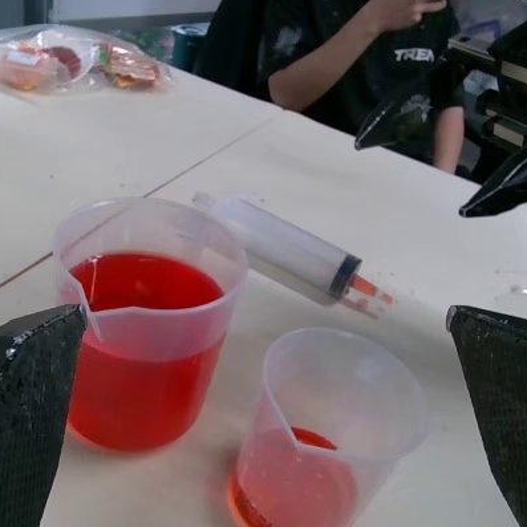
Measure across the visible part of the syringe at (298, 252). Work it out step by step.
Physical span ≈ 20.3 cm
Edges: (196, 196), (390, 303)
Apparent span = √((390 - 196)² + (303 - 196)²) = 222 px
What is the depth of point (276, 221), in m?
0.459
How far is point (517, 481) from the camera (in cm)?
7.9
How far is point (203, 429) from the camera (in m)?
0.302
